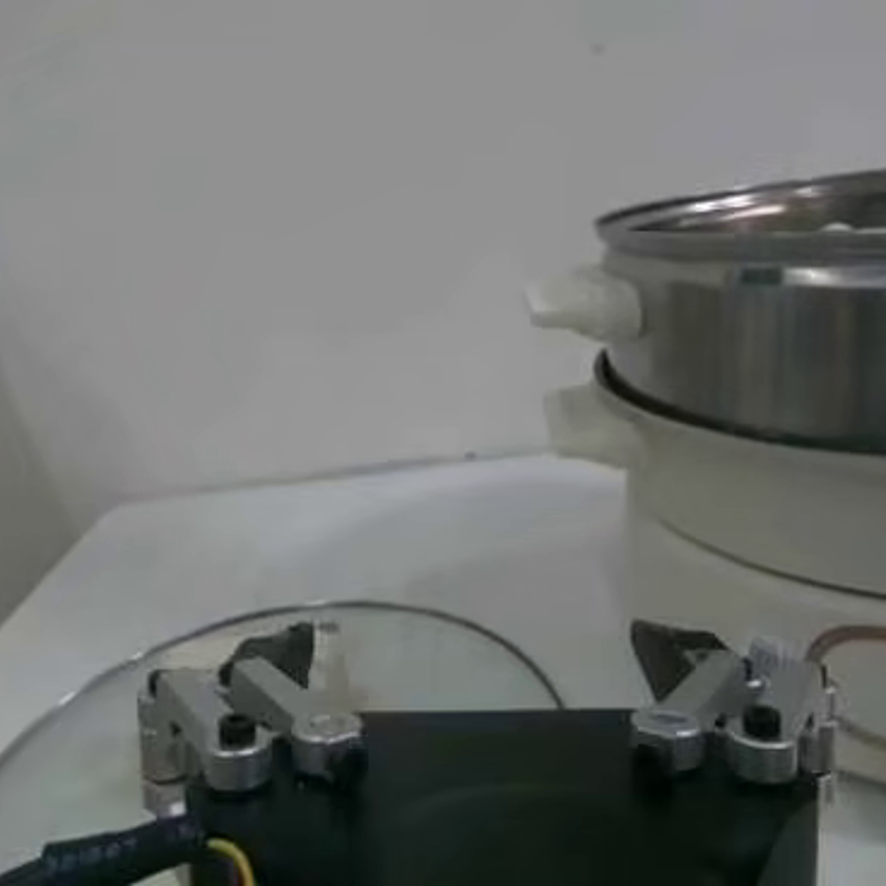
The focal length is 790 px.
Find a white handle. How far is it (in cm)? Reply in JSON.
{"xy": [583, 302], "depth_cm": 33.4}
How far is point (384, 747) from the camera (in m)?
0.17
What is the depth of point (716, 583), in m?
0.33
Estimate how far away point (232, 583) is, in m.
0.55
